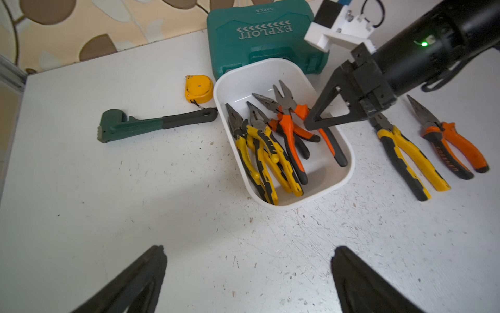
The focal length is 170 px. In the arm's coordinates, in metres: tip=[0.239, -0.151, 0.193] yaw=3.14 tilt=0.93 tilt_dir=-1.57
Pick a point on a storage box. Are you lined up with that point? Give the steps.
Storage box: pixel (319, 176)
Where the gripper would land if it went straight down: (249, 250)
Error right in the image ≈ 0.122 m
Error up in the image ≈ 0.105 m
Image right, in the arm's axes = (cos(yaw), sin(yaw)) = (cos(3.14), sin(3.14)) = (-1.000, 0.002)
Image up, in the arm's axes = (-sin(yaw), cos(yaw)) = (-0.002, -1.000)
Move = error right · image right + error up · image up = 0.122 · (-1.000, 0.002) + 0.105 · (-0.002, -1.000) = (-0.122, -0.105) m
New position = tip + move = (0.239, -0.151) + (-0.122, -0.105) = (0.117, -0.256) m
Length of the move = √((-0.122)² + (-0.105)²) = 0.161 m
Lined up (within 0.02 m)? 0.161 ≥ 0.02, so no
